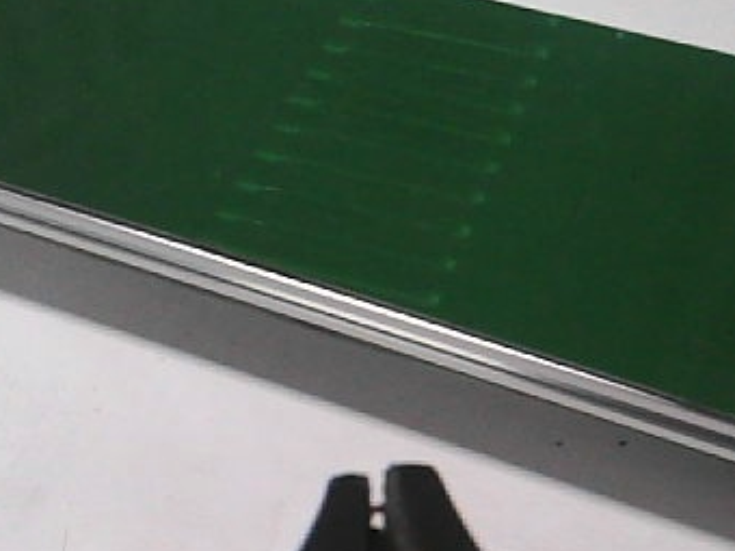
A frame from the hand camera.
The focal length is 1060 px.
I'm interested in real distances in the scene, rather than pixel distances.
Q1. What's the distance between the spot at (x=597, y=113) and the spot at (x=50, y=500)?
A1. 23.0 cm

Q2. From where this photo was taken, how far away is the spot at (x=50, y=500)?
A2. 36.7 cm

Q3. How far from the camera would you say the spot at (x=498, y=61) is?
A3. 38.6 cm

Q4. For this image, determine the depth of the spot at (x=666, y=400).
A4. 30.1 cm

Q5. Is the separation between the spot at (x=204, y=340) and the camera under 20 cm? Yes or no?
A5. no

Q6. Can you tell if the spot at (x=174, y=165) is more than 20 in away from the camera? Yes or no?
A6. no

